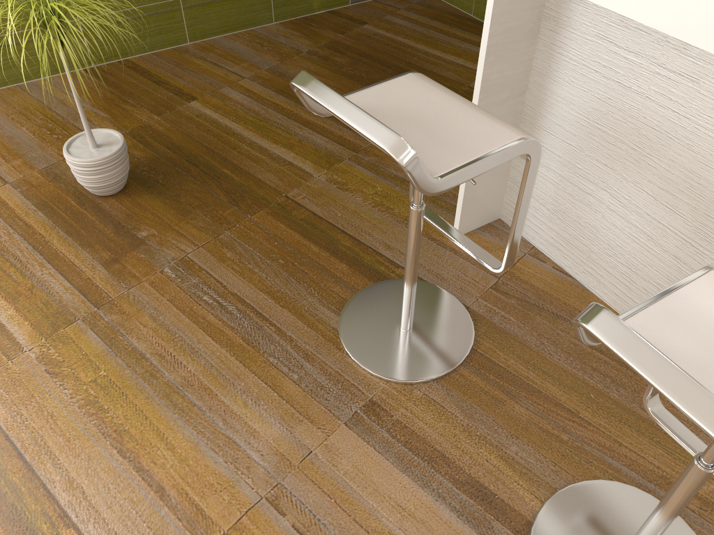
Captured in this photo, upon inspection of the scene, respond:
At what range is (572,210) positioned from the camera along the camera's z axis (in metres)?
1.99

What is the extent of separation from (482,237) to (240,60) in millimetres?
1766

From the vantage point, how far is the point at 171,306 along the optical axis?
6.54 ft

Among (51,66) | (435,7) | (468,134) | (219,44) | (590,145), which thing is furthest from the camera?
(435,7)

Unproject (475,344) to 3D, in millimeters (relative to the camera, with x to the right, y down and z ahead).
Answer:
(363, 235, 1886)

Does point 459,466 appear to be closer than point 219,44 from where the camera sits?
Yes

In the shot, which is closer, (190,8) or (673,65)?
(673,65)

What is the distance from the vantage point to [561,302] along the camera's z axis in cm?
201

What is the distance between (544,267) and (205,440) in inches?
49.0

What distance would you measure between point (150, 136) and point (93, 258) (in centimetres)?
78

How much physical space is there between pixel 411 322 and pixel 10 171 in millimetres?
1793

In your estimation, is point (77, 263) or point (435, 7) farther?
point (435, 7)

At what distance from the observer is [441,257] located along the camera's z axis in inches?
85.3

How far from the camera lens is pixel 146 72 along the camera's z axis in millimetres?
3153

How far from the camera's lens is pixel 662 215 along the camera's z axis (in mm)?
1702

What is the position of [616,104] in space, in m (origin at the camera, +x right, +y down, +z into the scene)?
(0.71, -0.45, 1.70)

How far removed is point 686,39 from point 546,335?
0.95 metres

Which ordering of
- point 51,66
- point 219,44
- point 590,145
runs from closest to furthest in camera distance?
point 590,145
point 51,66
point 219,44

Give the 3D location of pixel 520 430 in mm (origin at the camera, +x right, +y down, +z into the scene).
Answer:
(442, 442, 1671)

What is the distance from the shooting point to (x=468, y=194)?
83.7 inches

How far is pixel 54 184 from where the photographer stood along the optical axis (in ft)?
8.07

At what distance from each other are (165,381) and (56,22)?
1.19 meters

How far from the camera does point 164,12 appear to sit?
323 centimetres
